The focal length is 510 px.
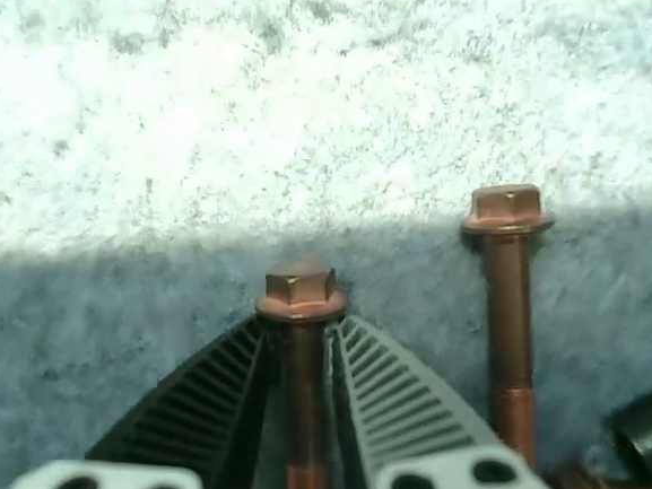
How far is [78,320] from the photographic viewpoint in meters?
0.131

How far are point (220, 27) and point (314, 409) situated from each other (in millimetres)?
95

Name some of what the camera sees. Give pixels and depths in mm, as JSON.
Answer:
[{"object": "copper bolt", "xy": [301, 294], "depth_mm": 115}]

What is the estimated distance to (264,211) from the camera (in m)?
0.129

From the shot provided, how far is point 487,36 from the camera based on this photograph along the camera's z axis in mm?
126

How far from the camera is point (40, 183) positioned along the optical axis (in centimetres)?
12.8

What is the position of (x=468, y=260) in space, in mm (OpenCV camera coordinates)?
(36, 4, 130)

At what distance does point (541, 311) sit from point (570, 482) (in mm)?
41

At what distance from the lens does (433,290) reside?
130 millimetres

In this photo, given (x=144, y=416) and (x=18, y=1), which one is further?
(x=18, y=1)

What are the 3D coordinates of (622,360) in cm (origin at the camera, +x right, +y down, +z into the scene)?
(7.6, 3.0, 13.2)

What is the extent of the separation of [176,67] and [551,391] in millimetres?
125

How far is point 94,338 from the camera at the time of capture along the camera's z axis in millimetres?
131

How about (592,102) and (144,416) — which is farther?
(592,102)

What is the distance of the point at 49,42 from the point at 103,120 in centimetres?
2.3

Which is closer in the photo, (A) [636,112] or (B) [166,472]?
(B) [166,472]

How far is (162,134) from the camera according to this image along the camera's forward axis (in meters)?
0.127

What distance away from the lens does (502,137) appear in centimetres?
12.7
